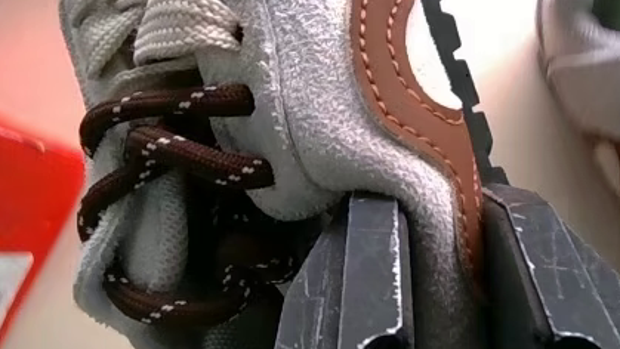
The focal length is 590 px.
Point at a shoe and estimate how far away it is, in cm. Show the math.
Position in the image: (259, 68)
Edge pixels: (85, 152), (459, 101)
Apparent size = sqrt((459 - 85)^2 + (152 - 101)^2) = 377 px
True size ≈ 5.7 cm
Distance = focal length * true size / apparent size = 590 * 5.7 / 377 = 8.9 cm
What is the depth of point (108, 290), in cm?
8.5
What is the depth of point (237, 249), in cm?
8.7
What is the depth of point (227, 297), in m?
0.09
